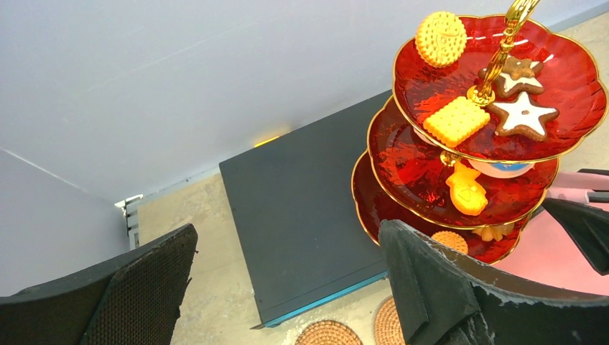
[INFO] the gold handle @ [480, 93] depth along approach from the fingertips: 0.145 metres.
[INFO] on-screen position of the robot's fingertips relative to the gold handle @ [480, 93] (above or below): Below.
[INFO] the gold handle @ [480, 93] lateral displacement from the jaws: 0.154 metres right.
